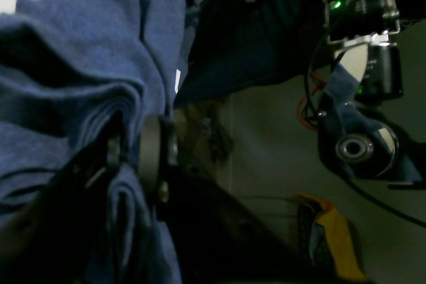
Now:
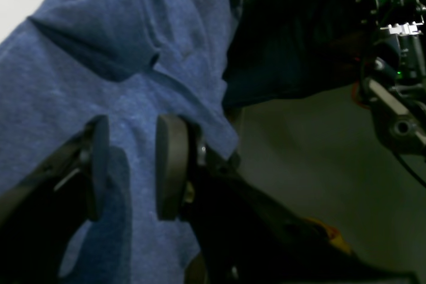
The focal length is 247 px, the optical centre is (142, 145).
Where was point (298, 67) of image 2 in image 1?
[271, 52]
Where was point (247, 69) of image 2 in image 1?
[223, 60]
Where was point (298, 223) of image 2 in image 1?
on the gripper
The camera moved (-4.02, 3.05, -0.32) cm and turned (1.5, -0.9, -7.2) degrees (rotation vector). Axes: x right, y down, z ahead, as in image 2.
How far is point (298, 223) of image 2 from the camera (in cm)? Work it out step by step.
Same point in image 1: it moves with the camera, so can't triangulate
Estimated depth ≈ 6.0 cm
